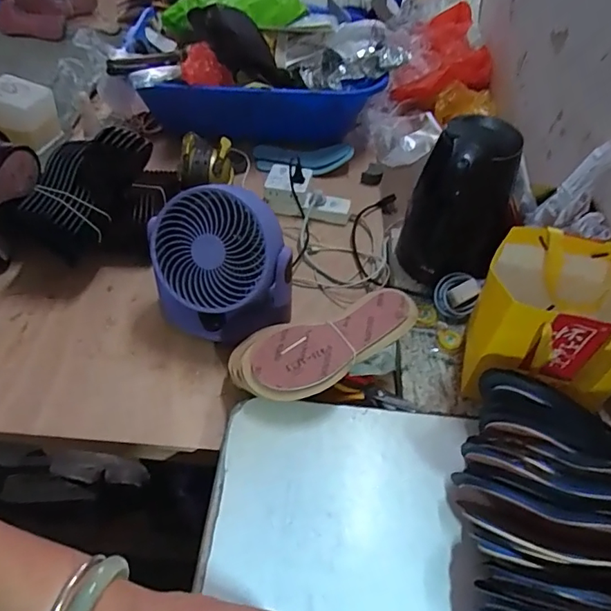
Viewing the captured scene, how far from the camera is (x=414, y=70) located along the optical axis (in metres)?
1.333

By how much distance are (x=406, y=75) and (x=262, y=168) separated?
0.510m

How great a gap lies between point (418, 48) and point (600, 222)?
87.7 cm

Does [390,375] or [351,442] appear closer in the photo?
[351,442]

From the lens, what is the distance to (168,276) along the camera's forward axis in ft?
2.330

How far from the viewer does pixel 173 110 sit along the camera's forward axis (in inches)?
43.53

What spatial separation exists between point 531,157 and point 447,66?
1.455ft

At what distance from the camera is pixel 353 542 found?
0.550 m

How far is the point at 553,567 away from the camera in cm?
47.0

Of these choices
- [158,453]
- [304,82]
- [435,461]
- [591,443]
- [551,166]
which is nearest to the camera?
[591,443]

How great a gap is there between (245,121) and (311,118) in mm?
150

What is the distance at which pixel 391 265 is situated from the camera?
90.8 centimetres

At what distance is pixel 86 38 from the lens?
1.452 meters

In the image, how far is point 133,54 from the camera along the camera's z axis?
109.7cm

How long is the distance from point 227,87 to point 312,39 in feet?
0.908

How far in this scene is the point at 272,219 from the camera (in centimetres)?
73.5

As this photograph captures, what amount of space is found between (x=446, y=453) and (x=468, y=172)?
36.8 cm

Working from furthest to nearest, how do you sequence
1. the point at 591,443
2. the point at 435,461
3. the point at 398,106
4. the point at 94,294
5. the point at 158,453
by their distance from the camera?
the point at 398,106, the point at 94,294, the point at 158,453, the point at 435,461, the point at 591,443

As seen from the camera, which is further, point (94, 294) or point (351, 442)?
point (94, 294)

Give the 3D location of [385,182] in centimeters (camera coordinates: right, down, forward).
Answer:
(17.4, -26.7, 110.0)

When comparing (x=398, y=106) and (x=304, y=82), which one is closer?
(x=304, y=82)

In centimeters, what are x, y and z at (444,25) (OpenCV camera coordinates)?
(39.3, -79.4, 144.4)

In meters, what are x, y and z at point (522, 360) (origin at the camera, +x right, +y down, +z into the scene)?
(0.276, 0.070, 0.638)
